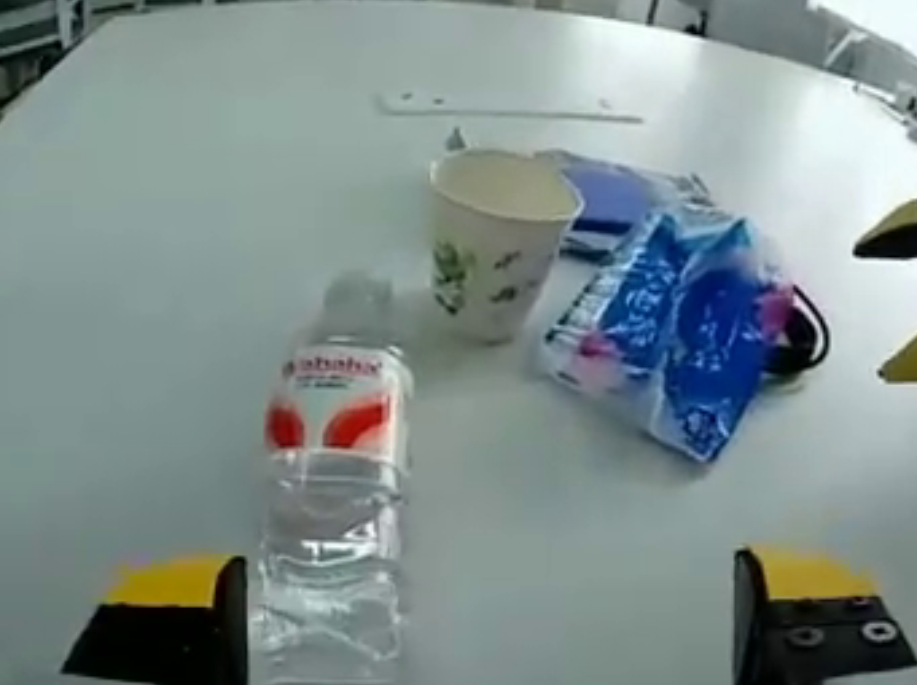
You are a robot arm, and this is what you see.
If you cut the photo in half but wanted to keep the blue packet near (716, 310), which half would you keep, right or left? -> right
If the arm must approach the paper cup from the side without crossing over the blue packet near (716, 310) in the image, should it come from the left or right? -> left
